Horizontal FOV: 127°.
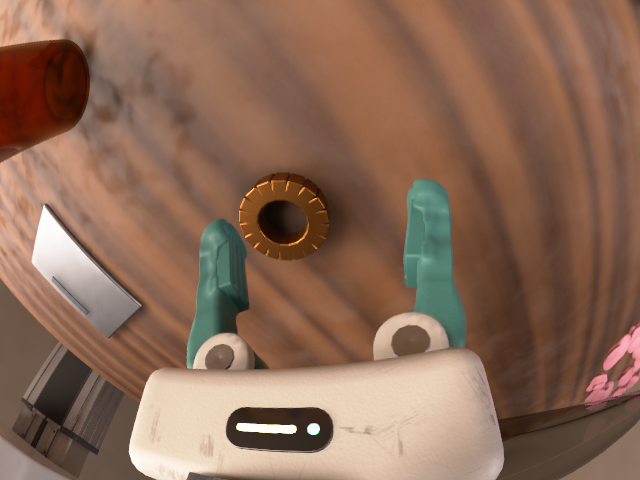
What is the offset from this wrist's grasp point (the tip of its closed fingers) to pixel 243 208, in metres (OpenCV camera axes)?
(-0.043, -0.008, 0.035)

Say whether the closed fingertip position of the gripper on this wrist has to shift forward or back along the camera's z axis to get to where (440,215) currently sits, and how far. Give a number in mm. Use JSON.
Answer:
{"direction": "back", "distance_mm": 29}

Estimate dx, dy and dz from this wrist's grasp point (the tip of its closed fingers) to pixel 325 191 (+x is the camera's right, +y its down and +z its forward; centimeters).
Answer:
(0.3, -1.9, 4.2)

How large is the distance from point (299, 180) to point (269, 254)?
5.0cm

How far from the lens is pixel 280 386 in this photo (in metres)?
0.05

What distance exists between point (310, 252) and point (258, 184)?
0.05 metres

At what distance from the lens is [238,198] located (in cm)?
17.0

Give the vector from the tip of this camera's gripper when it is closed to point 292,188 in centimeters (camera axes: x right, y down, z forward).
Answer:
(-1.5, -1.8, 2.7)

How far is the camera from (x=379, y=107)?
0.14 meters

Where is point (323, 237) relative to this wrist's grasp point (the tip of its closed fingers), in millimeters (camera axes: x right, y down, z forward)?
(2, 8, 42)

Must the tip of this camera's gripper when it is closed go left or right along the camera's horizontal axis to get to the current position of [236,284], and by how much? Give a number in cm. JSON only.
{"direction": "left", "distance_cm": 3.0}

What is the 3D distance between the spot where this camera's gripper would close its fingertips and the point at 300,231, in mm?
55

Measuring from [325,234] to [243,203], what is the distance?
49mm

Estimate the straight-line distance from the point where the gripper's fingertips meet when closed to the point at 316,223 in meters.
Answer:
0.04

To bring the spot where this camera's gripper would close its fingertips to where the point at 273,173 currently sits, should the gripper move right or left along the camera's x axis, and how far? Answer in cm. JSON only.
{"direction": "left", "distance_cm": 2.7}

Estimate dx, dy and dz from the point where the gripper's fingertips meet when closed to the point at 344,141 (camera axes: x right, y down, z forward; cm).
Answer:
(1.3, -4.3, 2.5)

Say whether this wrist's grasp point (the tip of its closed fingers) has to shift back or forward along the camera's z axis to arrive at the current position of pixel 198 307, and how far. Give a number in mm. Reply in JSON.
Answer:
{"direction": "back", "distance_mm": 32}

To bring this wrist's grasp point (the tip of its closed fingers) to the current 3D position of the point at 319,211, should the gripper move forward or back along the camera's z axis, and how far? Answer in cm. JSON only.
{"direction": "forward", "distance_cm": 3.4}

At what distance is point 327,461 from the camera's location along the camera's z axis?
1.37 inches

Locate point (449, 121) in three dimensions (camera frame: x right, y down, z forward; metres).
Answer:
(0.070, -0.064, 0.136)
